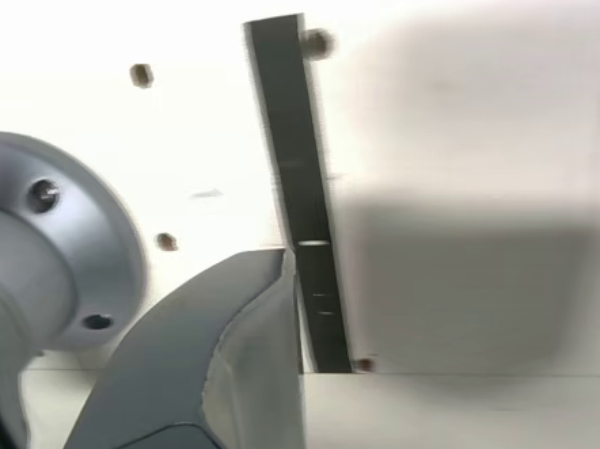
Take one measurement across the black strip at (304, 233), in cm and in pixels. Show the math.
True size ≈ 14.9 cm
Edge pixels: (272, 18), (326, 372)
Size in pixels = √((326 − 272)² + (372 − 18)²) = 358 px
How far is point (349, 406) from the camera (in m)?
0.259
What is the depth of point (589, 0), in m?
0.150
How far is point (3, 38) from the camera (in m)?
0.190
